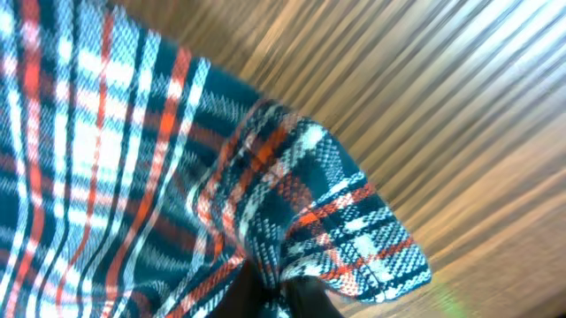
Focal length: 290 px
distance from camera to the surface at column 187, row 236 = 13 centimetres.
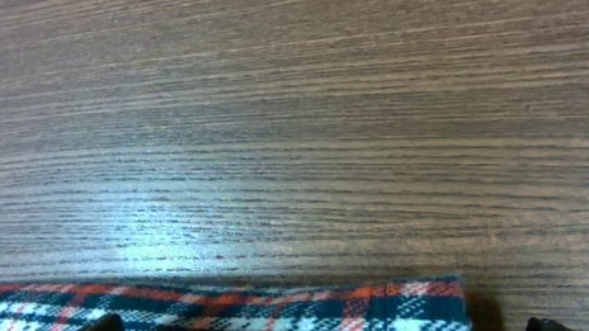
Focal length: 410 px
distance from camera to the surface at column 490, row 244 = 11 centimetres.
